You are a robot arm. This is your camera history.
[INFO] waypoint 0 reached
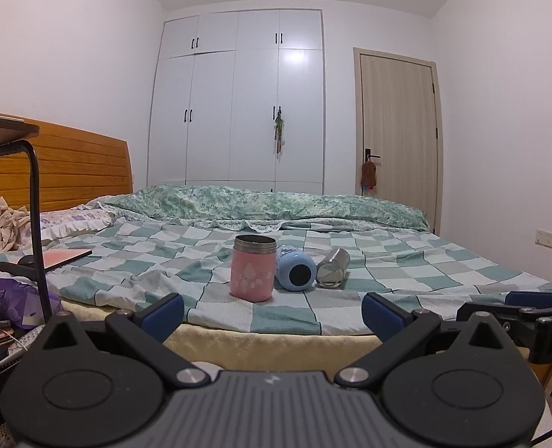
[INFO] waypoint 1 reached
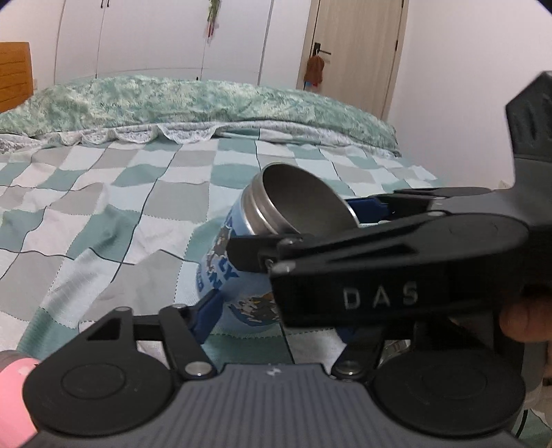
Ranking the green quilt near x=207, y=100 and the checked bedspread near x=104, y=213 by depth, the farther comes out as the green quilt.
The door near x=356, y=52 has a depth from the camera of 165 cm.
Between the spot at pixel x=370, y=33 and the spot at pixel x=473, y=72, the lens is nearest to the spot at pixel x=473, y=72.
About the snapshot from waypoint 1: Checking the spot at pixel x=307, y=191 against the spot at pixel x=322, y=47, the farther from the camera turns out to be the spot at pixel x=322, y=47.
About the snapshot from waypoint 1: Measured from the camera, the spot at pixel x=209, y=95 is 73 cm away.
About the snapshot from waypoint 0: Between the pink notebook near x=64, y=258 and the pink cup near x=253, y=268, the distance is 57 cm.
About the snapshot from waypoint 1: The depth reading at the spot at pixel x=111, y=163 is 46 cm.
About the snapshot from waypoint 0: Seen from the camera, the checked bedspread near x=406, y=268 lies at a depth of 67 cm.
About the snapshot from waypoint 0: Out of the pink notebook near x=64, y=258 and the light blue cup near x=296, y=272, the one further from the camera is the pink notebook.
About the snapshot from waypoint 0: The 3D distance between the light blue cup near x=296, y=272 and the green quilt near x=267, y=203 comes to 86 cm.
